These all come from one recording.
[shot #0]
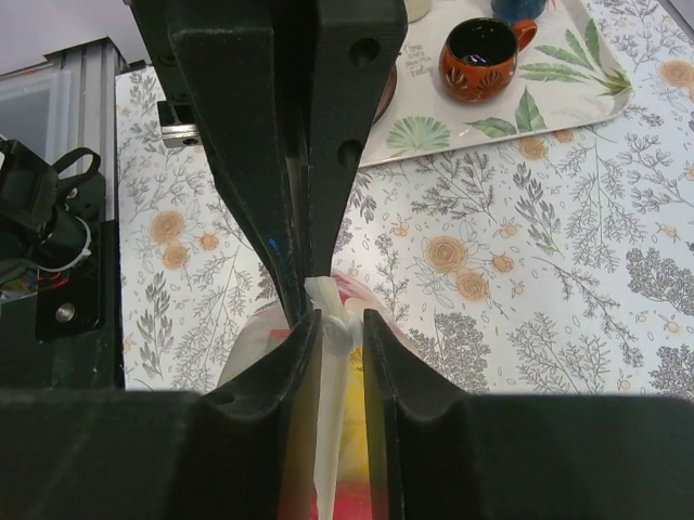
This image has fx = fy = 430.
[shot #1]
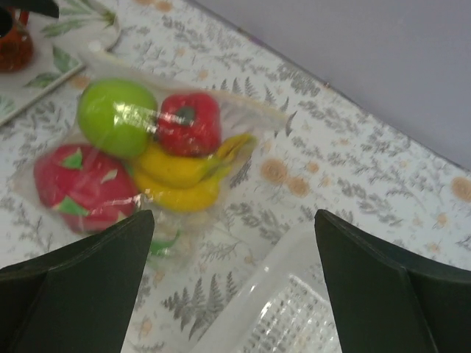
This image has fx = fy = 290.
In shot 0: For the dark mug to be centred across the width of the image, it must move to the left.
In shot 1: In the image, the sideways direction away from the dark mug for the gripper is right.
